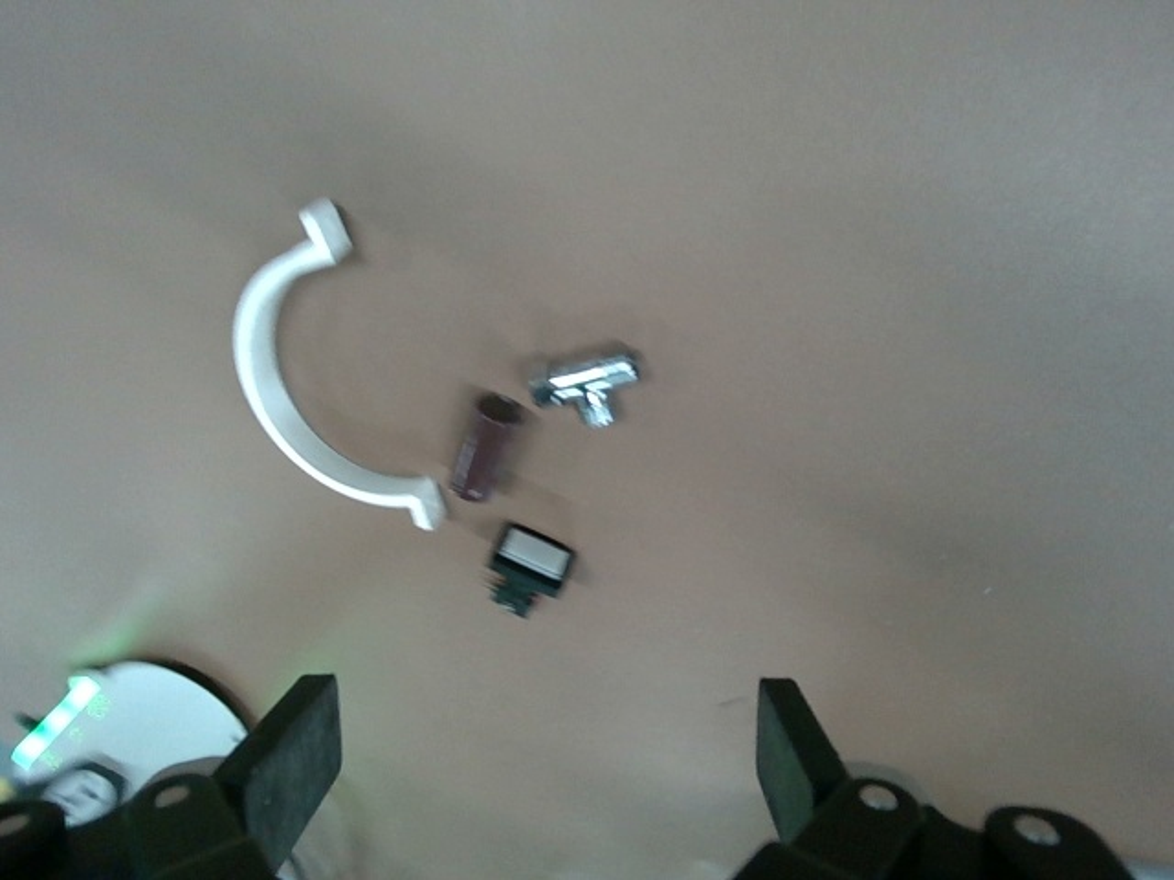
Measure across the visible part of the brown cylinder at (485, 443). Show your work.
True size ≈ 6.6 cm
Edges: (462, 499), (505, 397)
Size in the image = sqrt((505 - 462)^2 + (499 - 397)^2) = 111 px
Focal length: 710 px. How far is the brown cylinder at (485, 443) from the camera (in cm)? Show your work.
Depth = focal length * true size / size in the image = 710 * 6.6 / 111 = 42.2 cm
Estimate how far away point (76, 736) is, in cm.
58.0
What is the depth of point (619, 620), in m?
0.486
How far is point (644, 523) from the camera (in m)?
0.445
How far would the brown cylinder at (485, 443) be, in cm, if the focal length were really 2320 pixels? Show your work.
Depth = focal length * true size / size in the image = 2320 * 6.6 / 111 = 137.9 cm
